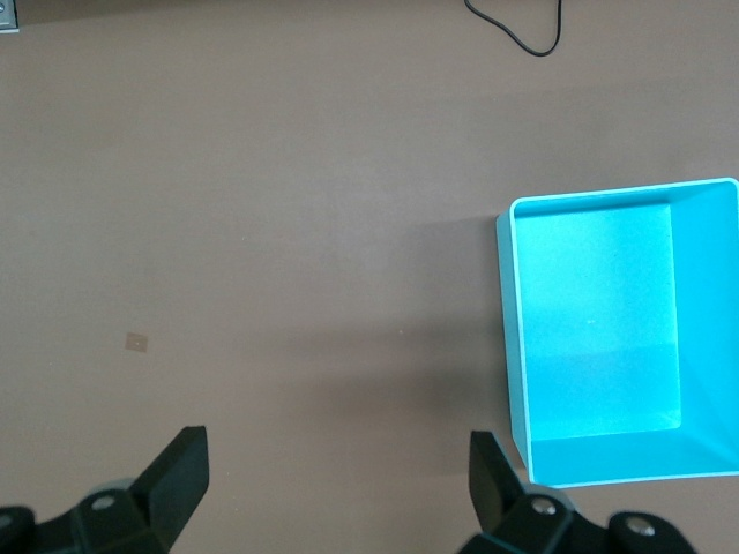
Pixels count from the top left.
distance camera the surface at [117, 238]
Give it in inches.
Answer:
It's roughly 23.0in from the lens.
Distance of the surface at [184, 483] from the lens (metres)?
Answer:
0.131m, roughly.
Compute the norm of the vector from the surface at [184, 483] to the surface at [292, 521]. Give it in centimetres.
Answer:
53.9cm
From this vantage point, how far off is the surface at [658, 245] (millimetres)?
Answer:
Around 563mm.
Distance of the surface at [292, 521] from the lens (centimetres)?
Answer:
Roughly 59.6cm.
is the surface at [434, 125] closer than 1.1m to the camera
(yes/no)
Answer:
Yes
